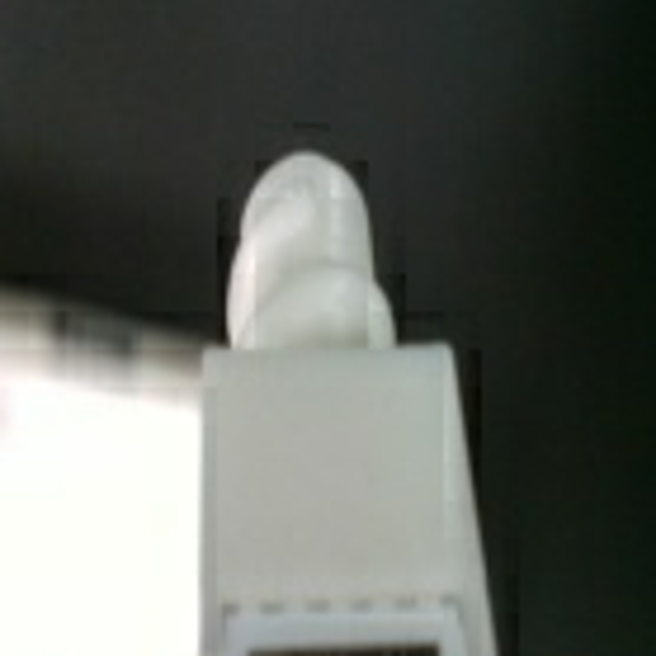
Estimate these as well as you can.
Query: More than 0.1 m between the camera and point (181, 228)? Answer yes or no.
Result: yes
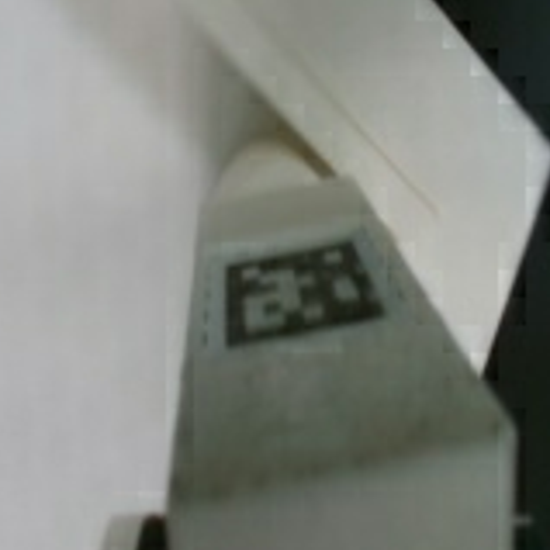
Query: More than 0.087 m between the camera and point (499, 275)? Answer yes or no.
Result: yes
